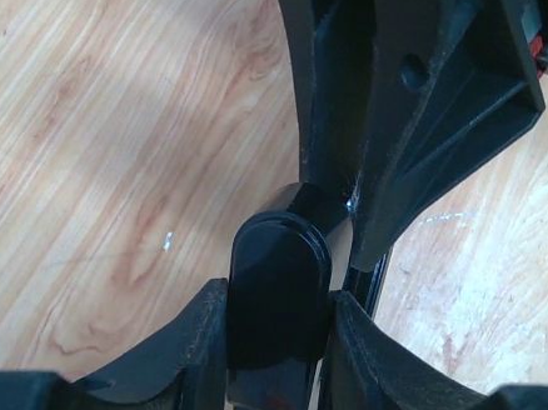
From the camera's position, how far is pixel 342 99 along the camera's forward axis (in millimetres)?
155

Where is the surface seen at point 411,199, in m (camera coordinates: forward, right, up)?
(0.166, 0.047, 0.002)

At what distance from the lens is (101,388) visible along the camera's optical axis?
69 millimetres

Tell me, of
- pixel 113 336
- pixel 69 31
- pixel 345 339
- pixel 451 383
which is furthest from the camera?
pixel 69 31

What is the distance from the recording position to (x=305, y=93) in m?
0.154

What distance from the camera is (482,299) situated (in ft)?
0.783

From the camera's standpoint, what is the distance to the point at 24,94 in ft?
0.870

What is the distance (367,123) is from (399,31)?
1.17 inches

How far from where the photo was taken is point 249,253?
12.1 centimetres

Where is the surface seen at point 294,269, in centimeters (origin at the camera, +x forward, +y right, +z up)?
(11.8, 0.5, -1.6)

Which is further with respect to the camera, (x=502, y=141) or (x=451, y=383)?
(x=502, y=141)

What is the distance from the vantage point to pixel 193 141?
26.0 cm

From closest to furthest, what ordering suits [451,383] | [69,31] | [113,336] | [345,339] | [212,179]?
1. [451,383]
2. [345,339]
3. [113,336]
4. [212,179]
5. [69,31]

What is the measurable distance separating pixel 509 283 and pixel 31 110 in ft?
0.864

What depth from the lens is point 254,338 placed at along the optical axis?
12.8 centimetres

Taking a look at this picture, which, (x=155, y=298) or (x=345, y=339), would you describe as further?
(x=155, y=298)

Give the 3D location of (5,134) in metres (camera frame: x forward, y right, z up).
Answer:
(0.258, -0.140, 0.037)

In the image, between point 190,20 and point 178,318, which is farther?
point 190,20

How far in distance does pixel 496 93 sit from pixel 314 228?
7.4 centimetres

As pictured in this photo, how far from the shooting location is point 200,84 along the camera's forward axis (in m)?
0.270

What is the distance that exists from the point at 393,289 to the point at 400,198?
9.2 centimetres

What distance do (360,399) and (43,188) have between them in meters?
0.218

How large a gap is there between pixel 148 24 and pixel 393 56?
7.79 inches
